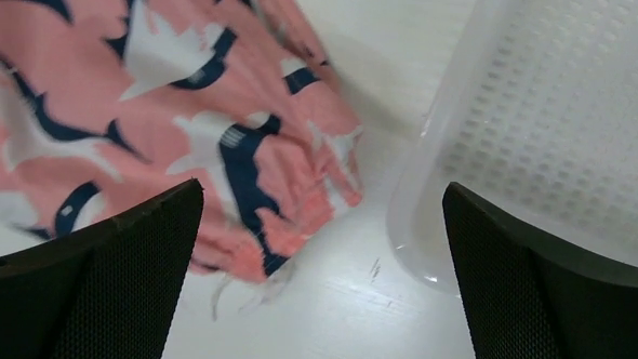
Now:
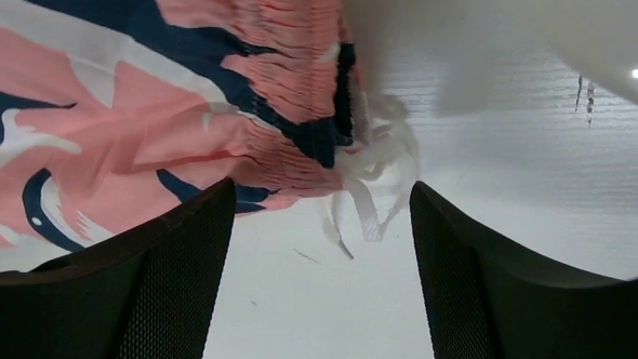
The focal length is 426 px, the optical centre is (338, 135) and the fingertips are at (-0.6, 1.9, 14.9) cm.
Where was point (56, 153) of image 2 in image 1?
[102, 173]
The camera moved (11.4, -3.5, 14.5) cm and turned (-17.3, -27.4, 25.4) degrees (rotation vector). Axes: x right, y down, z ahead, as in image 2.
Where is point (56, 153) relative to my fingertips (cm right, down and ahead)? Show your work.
Match in image 1: (102, 173)
Lens distortion: small
Without the rotation = (102, 173) rotated by (17.3, 27.4, -25.4) degrees = (329, 92)
Parallax in x = 329 − 56 = 273 px
Pixels from centre = 329 − 338 = -9 px
Depth = (focal length × move right − pixels from centre × move ahead) ÷ parallax = (426 × 11.4 − (-9) × 14.5) ÷ 273 = (4856.4 − (-130.5)) ÷ 273 = 4986.9 ÷ 273 = 18.3 cm
Right of the camera ≈ -12.3 cm
Down from the camera ≈ 0.8 cm
Offset = (right, down, depth) − fingertips = (-12.3, 0.8, 18.3) − (-0.6, 1.9, 14.9) = (-11.7, -1.1, 3.4) cm
Between the fingers? no
